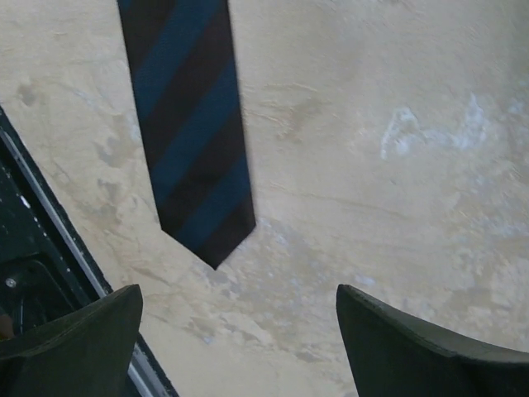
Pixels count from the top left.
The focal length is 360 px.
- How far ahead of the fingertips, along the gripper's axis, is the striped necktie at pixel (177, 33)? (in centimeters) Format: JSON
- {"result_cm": 13.2}
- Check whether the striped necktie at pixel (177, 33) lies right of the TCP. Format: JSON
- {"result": false}
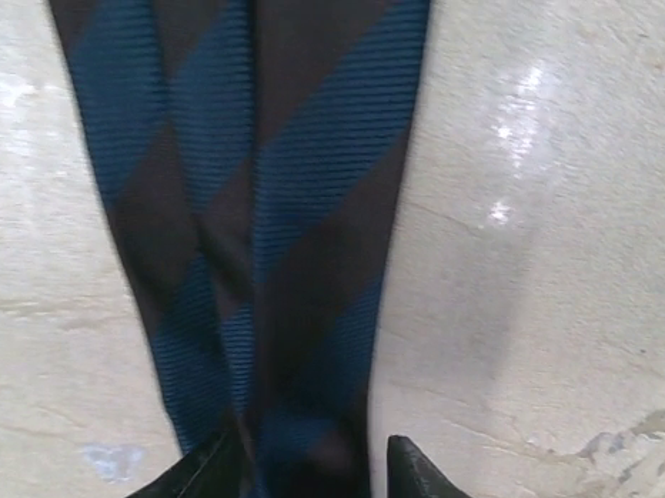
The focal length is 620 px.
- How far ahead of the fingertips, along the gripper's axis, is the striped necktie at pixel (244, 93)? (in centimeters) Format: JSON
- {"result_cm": 3.6}
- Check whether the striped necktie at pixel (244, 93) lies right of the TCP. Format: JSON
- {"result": false}
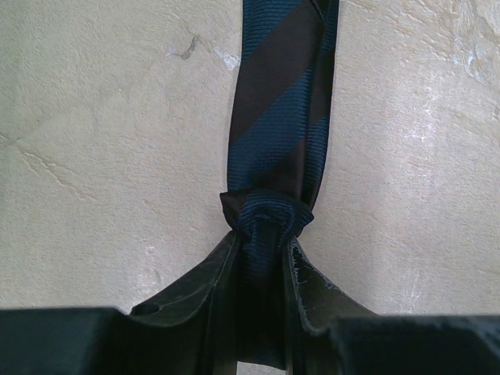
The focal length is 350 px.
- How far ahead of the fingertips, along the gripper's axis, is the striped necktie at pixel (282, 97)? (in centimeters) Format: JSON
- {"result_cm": 3.8}
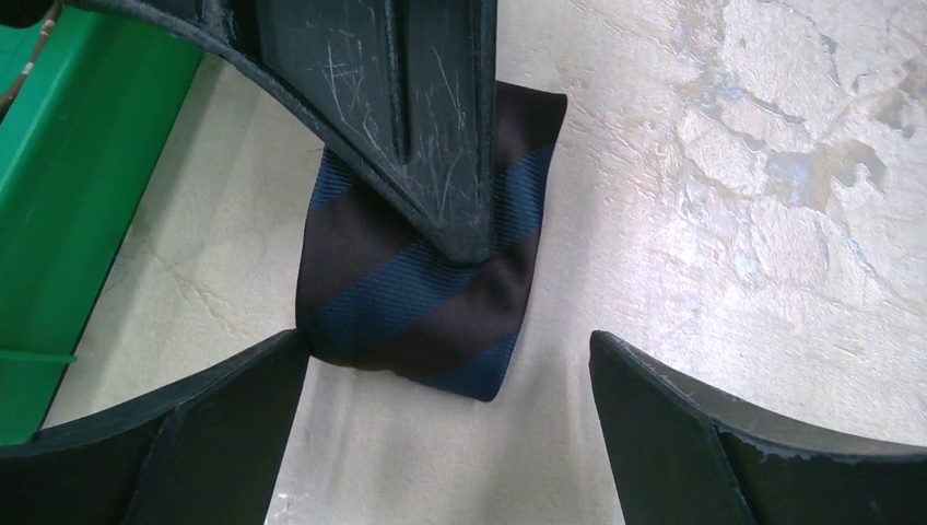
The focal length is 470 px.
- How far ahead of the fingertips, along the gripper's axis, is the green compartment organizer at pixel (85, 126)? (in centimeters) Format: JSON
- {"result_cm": 5.7}
